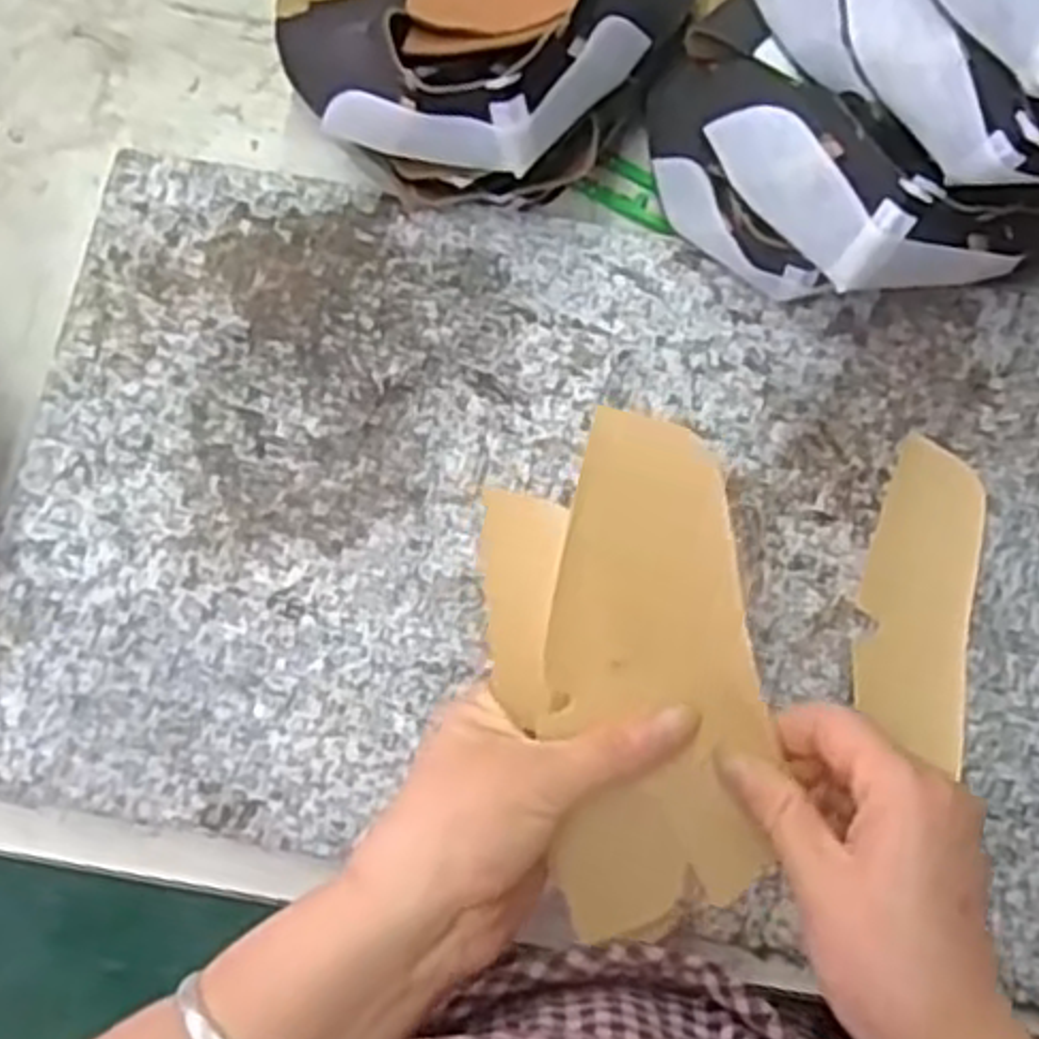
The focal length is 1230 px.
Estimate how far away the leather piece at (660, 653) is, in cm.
40.6
